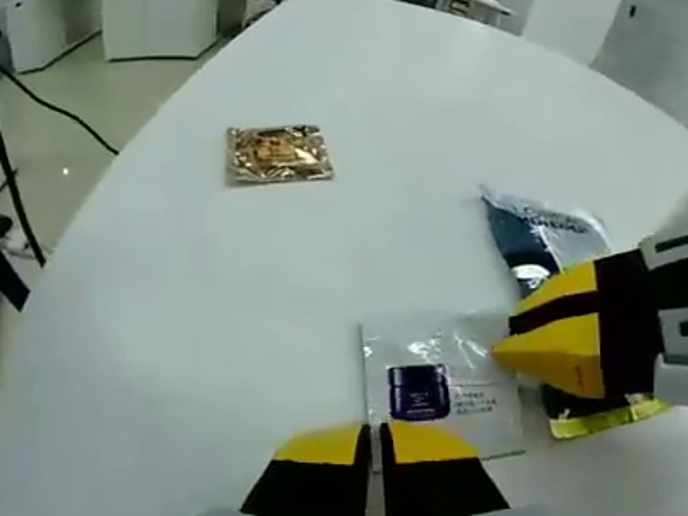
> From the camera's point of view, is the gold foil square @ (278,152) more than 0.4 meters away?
no
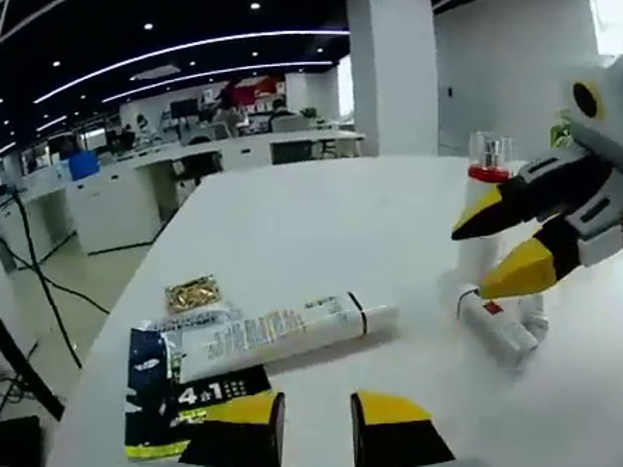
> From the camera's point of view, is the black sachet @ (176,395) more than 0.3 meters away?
no
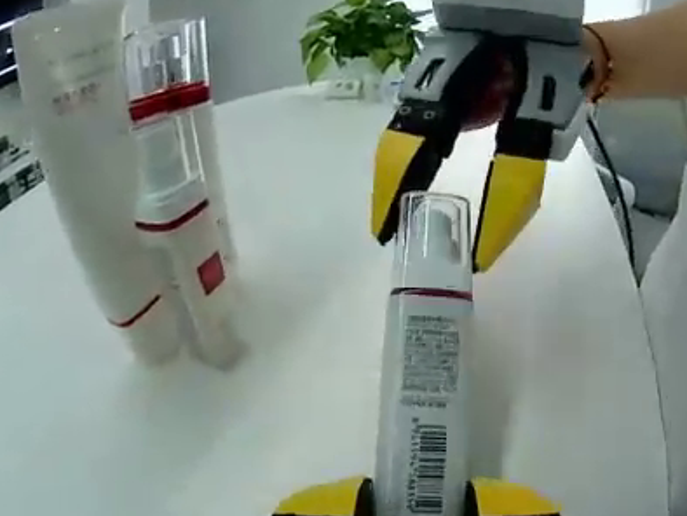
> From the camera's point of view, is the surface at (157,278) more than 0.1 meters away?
yes
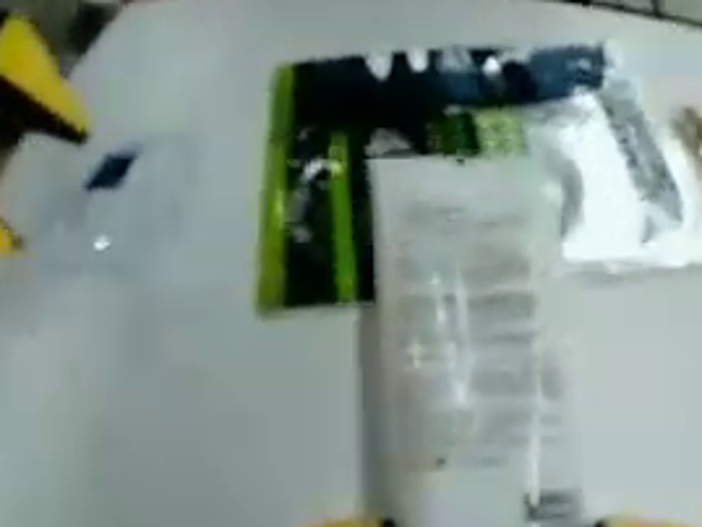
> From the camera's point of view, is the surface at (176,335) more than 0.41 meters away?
no
